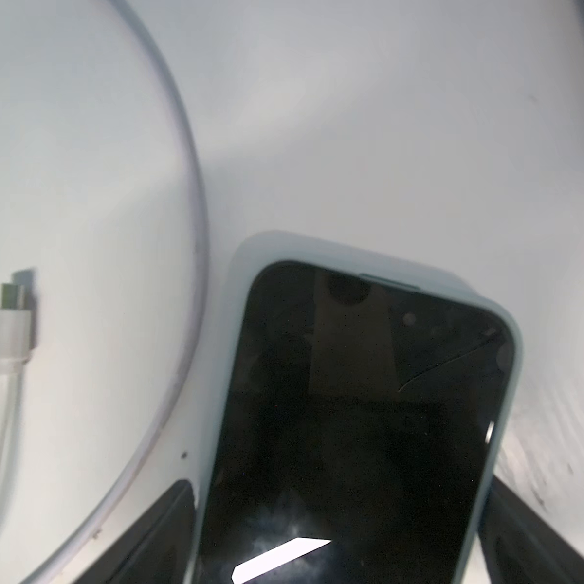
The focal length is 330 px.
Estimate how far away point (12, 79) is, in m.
0.100
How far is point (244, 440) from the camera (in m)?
0.089
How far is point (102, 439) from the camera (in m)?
0.105
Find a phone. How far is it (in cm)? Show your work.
Location: (368, 386)
Endpoints: (224, 405), (494, 455)
Size in the image = sqrt((494 - 224)^2 + (455 - 405)^2) = 275 px
Physical size: about 7.3 cm
Distance from the camera = focal length * physical size / size in the image = 330 * 7.3 / 275 = 8.8 cm
